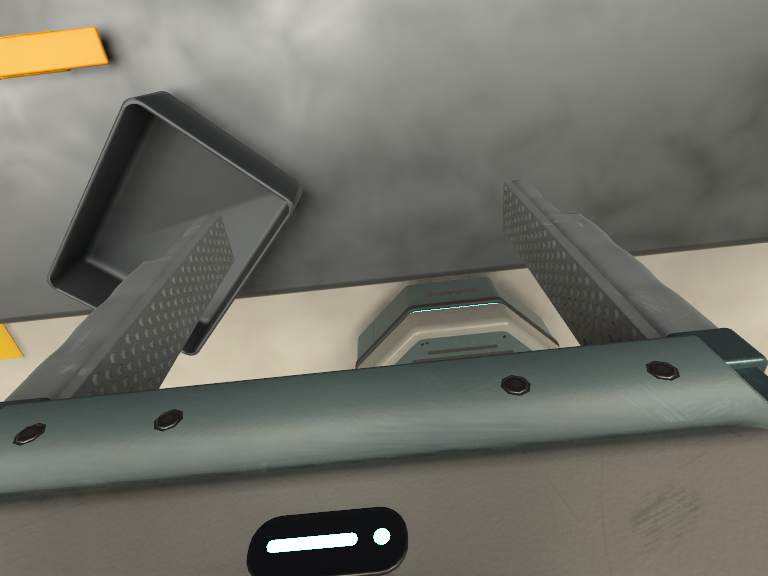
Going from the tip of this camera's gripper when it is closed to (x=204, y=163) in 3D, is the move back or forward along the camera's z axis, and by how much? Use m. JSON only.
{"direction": "forward", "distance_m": 0.097}

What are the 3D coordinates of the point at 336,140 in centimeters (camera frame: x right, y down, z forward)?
(-3.3, -10.1, 30.2)

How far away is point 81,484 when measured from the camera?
6.6 cm

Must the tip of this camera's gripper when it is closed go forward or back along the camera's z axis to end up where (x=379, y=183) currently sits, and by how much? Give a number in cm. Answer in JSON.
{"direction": "forward", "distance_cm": 11.1}

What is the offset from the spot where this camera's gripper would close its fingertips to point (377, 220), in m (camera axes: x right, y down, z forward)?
(0.004, -0.020, 0.125)

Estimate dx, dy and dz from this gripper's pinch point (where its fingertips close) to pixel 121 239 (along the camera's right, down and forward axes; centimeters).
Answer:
(-18.6, -0.5, 12.2)

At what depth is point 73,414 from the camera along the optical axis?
78 millimetres

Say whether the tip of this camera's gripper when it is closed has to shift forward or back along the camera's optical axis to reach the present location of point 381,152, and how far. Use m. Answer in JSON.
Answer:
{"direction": "forward", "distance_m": 0.101}

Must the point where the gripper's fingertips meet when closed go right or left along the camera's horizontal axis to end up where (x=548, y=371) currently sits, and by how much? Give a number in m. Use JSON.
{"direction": "right", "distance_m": 0.037}

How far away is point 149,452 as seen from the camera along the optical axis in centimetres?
6.9

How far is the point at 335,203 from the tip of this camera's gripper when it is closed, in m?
0.12

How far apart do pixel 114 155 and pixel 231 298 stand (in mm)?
113

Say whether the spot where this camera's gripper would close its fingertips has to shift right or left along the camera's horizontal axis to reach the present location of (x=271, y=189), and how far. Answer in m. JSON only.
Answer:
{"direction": "left", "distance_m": 0.060}

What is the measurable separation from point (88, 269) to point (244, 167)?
0.529 ft

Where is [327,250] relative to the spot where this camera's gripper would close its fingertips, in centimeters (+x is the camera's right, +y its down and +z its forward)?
(-3.5, 0.2, 13.5)

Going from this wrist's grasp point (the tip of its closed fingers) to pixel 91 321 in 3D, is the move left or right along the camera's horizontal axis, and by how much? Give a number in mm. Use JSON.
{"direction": "left", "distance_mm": 75}

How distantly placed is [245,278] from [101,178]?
0.346 feet

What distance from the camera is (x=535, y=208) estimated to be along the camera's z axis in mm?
167

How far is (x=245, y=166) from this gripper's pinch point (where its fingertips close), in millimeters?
108

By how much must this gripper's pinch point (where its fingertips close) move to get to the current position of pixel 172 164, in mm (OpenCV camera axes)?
(-136, -54, 96)
